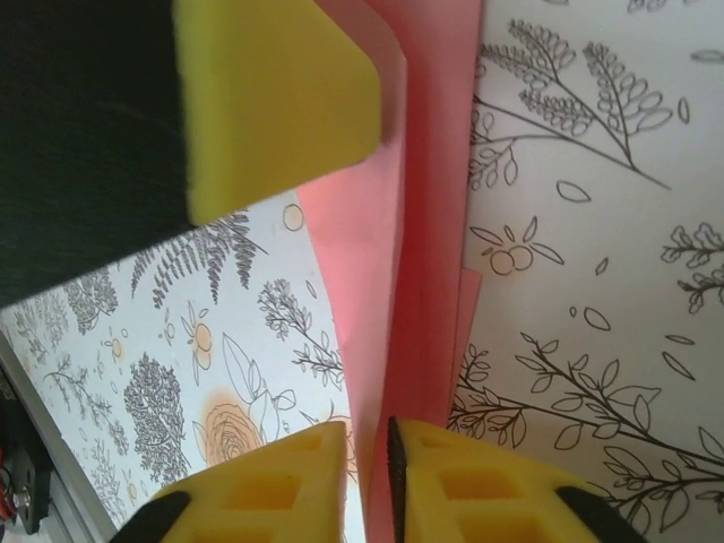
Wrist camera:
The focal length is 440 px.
The z-distance from the camera to the spot at 231,290 is 0.151 m.
Of the two, the spot at 70,517 and the spot at 553,359, the farther is the spot at 70,517.
Taking depth into account, the spot at 334,181 and the spot at 553,359 are 0.063 m apart.
The camera sees the spot at 557,170 at a depth of 0.082 m.
The distance from the camera to the spot at 334,181 is 0.108 m.
